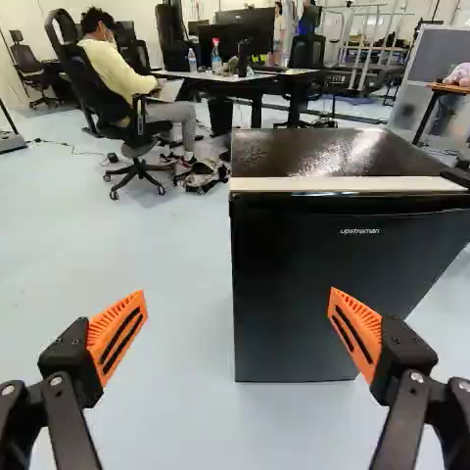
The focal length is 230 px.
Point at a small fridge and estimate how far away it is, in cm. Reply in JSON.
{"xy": [351, 211], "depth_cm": 40.0}
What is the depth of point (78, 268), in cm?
134.7
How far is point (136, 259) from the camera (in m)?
1.400
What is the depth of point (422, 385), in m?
0.102
